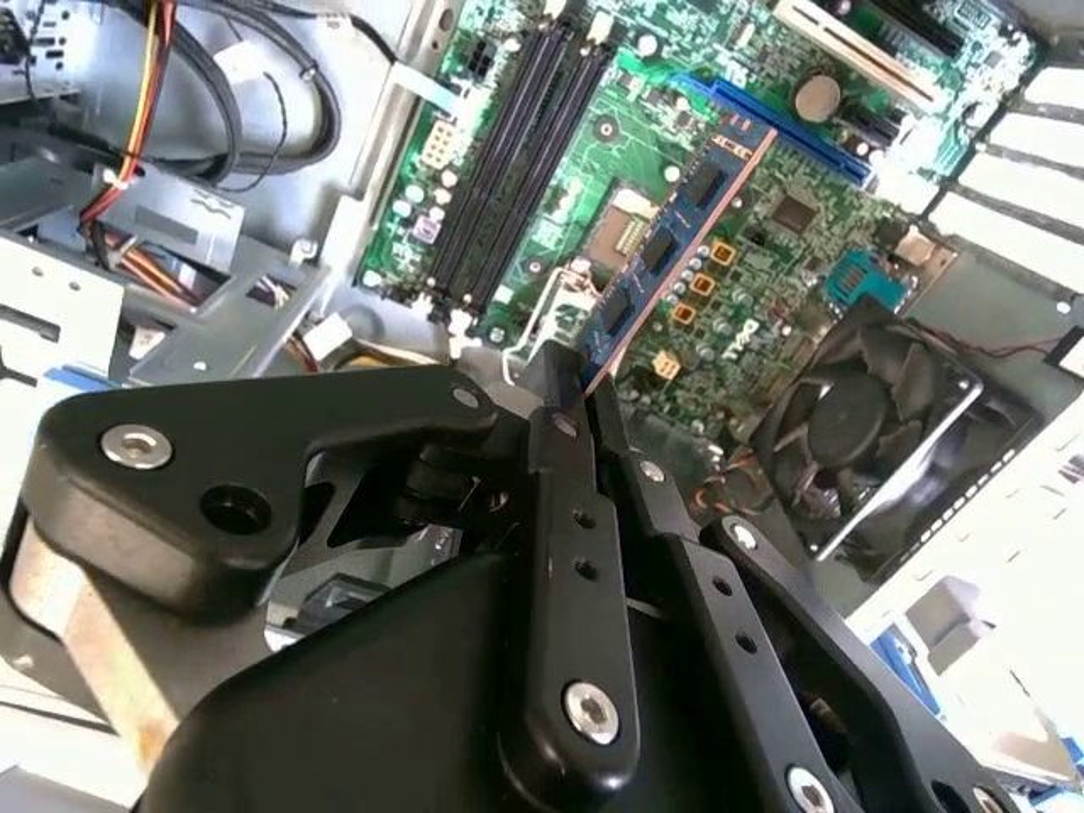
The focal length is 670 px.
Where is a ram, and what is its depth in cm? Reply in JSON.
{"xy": [678, 246], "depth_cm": 14.1}
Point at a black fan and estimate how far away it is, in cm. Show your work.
Position in the image: (856, 425)
Endpoints: (805, 538), (949, 349)
Size in pixels = √((949 − 805)² + (538 − 349)²) = 238 px
Actual size ≈ 9.1 cm
Depth = focal length × actual size ÷ size in pixels = 670 × 9.1 ÷ 238 = 25.6 cm
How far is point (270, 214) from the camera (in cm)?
34.4
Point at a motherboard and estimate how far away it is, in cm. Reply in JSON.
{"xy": [763, 288], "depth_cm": 35.8}
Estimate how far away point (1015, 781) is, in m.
0.35
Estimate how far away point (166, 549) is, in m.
0.06
